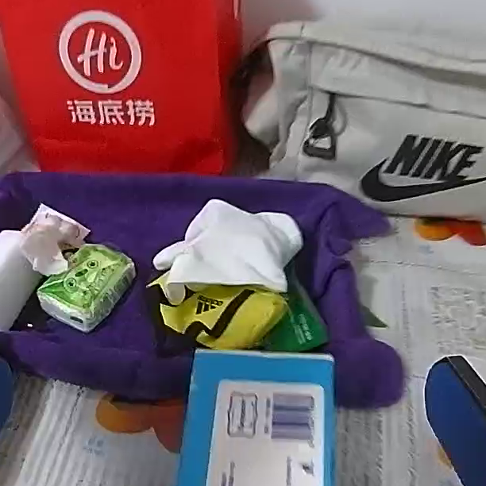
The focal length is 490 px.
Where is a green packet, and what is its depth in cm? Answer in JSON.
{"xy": [88, 291], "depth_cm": 38.4}
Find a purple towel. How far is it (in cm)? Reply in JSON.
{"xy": [136, 216], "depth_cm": 49.0}
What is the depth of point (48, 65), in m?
0.46
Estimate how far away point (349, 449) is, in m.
0.30
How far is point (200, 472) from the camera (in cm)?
24.5
